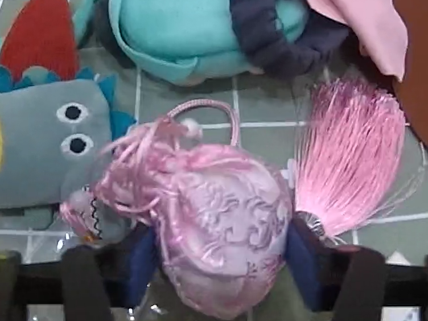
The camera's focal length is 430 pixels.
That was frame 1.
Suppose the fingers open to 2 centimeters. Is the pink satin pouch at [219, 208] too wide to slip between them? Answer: yes
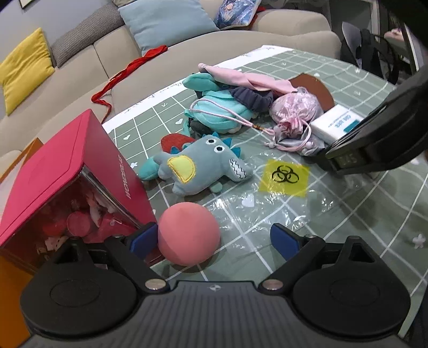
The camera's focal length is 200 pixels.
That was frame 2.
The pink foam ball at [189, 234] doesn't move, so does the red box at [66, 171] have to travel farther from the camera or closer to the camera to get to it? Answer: farther
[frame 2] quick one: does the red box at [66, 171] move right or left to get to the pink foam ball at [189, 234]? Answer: right
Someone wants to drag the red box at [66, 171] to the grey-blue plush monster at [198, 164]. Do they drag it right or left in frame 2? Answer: right
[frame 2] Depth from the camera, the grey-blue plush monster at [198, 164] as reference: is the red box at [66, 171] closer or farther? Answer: closer
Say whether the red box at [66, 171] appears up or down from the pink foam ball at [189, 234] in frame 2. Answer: up
